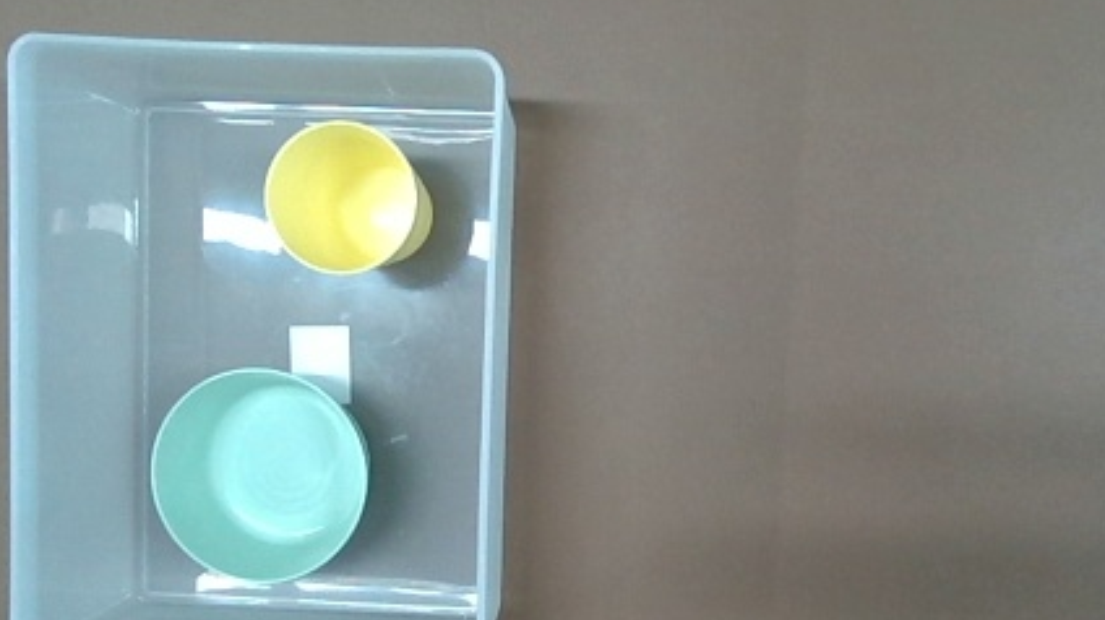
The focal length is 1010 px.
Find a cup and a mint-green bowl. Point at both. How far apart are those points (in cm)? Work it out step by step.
Cup: at (345, 199), depth ≈ 58.3 cm
Mint-green bowl: at (259, 459), depth ≈ 59.8 cm
Gap in the image plane ≈ 16.2 cm
Depth gap = 59.8 - 58.3 = 1.5 cm
Distance = sqrt(gap in the image plane^2 + depth gap^2) = sqrt(16.2^2 + 1.5^2) = 16.3 cm
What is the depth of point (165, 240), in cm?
59.1
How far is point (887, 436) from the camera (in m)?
0.597
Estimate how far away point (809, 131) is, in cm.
58.5
